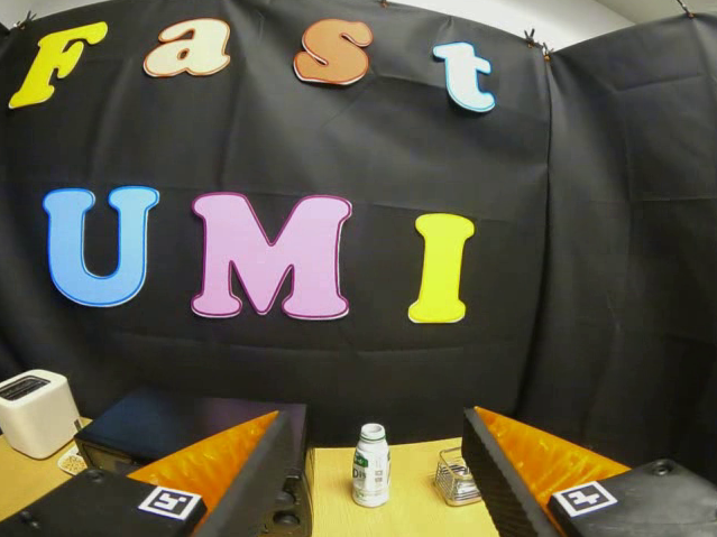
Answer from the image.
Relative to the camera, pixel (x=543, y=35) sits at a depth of 38 in.
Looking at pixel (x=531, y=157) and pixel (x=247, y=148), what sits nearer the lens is pixel (x=247, y=148).
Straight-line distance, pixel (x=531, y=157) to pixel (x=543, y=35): 25 in.
